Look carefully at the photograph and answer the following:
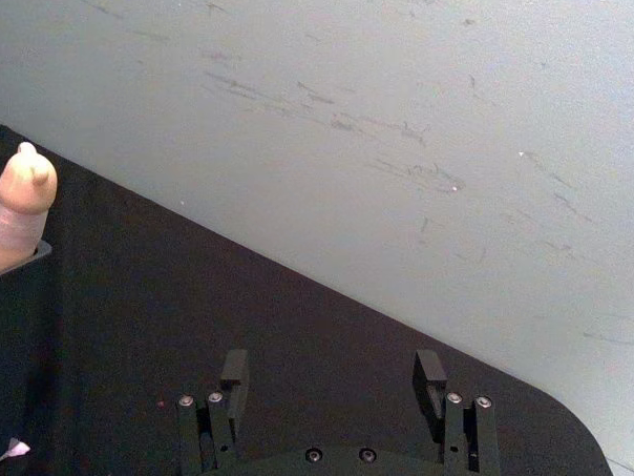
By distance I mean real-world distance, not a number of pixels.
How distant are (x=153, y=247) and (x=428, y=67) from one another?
0.301 meters

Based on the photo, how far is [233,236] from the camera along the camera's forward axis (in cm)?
47.4

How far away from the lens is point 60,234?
36.2 cm

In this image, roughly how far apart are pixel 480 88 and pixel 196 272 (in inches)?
11.94

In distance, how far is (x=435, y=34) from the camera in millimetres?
349

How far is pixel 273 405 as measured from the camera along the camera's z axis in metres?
0.307

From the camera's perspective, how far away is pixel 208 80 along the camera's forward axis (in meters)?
0.413

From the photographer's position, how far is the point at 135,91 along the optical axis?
17.23 inches

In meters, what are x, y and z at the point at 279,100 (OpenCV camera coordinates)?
(-0.037, -0.135, 0.403)

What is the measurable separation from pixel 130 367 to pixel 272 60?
0.961 ft

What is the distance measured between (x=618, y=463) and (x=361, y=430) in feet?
1.184

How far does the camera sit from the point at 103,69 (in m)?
0.438

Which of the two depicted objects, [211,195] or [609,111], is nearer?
[609,111]

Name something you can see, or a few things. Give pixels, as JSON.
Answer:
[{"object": "holder", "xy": [11, 327]}]

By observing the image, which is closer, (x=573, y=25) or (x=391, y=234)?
(x=573, y=25)

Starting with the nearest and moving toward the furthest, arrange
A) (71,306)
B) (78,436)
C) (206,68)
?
(78,436), (71,306), (206,68)

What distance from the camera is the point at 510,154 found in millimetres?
371

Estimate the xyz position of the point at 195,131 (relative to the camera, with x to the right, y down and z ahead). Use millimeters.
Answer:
(-129, -113, 438)
